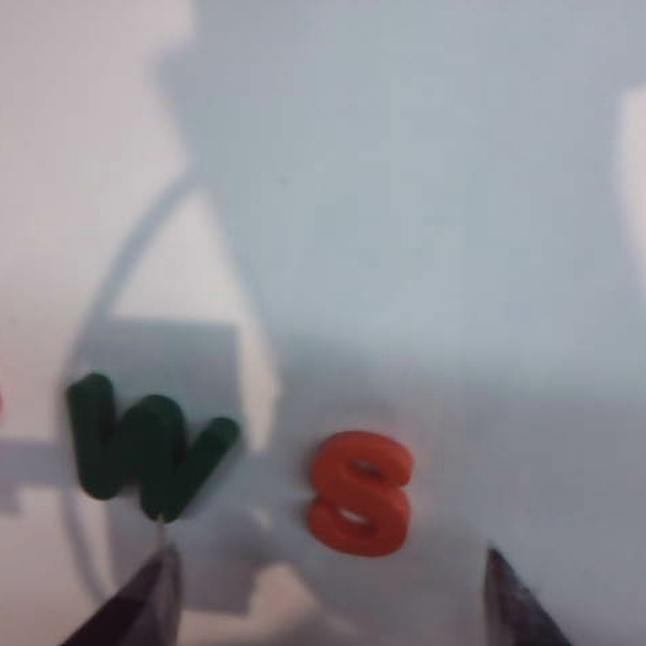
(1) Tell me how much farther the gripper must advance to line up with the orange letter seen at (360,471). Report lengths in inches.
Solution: 0.9
